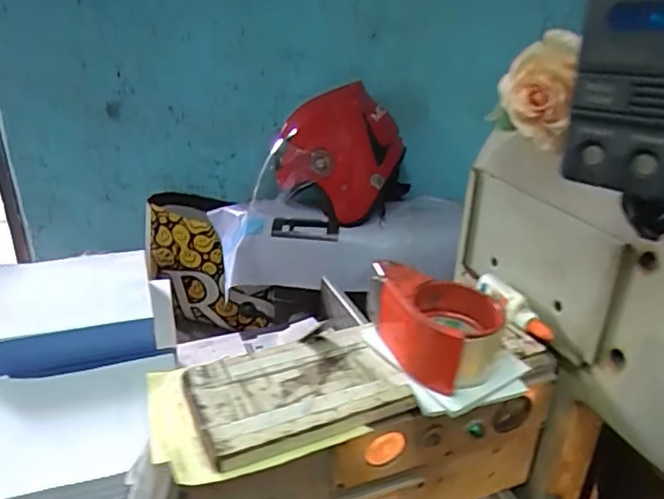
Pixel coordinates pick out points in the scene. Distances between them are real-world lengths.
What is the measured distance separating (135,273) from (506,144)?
532mm

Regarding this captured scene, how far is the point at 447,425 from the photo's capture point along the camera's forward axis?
0.518m

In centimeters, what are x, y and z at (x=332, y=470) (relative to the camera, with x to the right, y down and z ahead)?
(0.0, 19.0, 49.3)

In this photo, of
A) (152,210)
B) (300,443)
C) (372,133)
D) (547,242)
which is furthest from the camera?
(152,210)

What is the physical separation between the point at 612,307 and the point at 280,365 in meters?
0.293

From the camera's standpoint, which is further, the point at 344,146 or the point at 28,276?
the point at 344,146

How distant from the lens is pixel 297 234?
1.154m

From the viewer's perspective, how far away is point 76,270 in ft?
2.698

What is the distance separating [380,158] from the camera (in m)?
1.109

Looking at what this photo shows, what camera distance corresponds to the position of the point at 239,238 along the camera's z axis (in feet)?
3.959

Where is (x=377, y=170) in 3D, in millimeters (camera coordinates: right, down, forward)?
(88, -152, 1111)

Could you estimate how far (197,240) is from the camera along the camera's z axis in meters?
1.349

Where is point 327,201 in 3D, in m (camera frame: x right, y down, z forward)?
(-0.008, -0.095, 1.146)

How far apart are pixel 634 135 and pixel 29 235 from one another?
70.49 inches

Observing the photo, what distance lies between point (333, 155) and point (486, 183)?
1.656ft

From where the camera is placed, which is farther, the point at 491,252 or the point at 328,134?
the point at 328,134

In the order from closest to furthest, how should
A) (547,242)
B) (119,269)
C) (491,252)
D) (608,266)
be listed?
(608,266), (547,242), (491,252), (119,269)

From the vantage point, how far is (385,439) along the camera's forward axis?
50.0 centimetres

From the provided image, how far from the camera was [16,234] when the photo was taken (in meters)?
1.801

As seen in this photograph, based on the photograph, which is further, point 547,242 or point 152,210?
point 152,210

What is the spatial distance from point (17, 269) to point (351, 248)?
58.3 cm

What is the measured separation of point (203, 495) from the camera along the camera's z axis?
458 millimetres

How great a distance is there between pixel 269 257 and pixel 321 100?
0.332 metres
